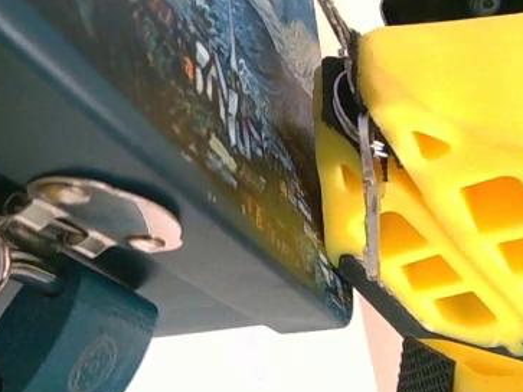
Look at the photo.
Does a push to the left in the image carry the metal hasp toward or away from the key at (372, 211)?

away from

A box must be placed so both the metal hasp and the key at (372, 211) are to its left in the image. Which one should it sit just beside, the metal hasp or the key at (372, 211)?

the key

